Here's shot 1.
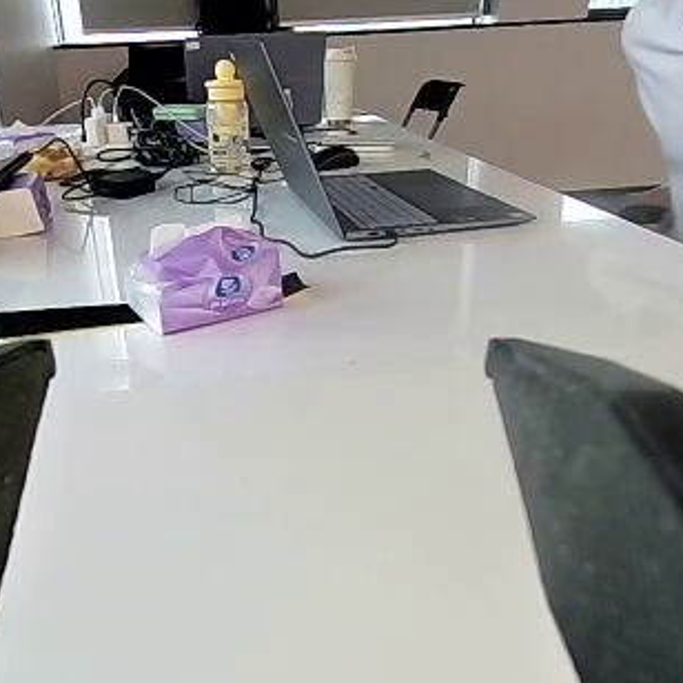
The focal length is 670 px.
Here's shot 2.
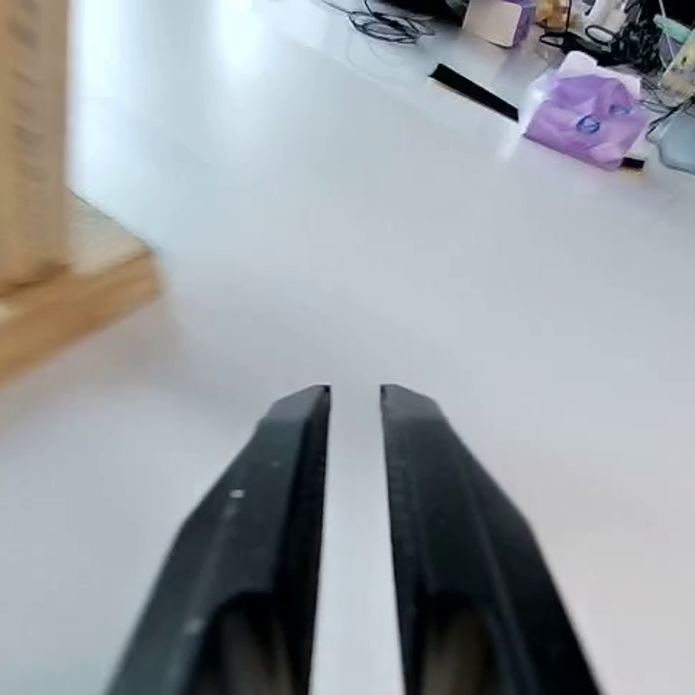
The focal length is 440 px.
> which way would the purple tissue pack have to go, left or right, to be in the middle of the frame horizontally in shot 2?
left
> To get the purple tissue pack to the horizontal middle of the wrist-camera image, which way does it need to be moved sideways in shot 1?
right
